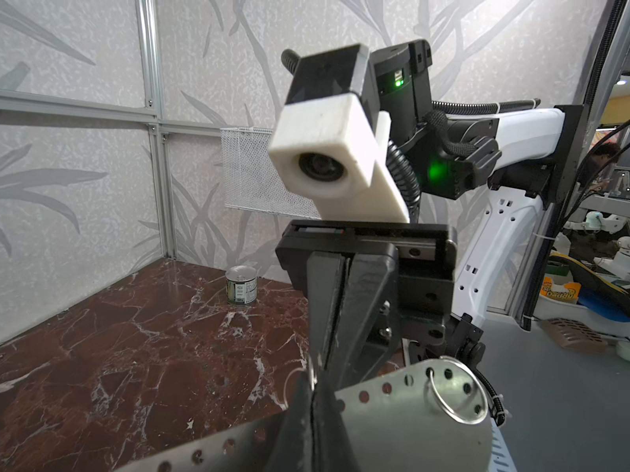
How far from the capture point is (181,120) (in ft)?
2.481

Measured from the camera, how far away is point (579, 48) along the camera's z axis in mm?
532

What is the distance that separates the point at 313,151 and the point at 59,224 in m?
0.727

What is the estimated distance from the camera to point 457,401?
0.306 ft

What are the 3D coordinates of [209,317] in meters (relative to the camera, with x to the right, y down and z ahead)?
(-0.231, 0.167, 0.582)

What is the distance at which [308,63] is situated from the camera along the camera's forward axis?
102 mm

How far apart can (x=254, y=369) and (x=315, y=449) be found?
0.448 m

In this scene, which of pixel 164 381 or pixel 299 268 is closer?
pixel 299 268

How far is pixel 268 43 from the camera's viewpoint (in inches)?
25.72

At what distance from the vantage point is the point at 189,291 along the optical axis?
0.666 meters

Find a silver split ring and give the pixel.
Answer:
[454, 396]

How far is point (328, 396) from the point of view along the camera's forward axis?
0.258 ft

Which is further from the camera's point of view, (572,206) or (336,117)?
(572,206)

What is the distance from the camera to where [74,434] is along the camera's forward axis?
0.347 metres

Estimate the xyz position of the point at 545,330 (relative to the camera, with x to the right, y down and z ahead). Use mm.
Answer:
(556, 213, 643)

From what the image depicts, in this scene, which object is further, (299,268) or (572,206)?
(572,206)

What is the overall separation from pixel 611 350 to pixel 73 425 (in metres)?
1.018

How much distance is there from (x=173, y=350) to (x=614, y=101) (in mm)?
1009
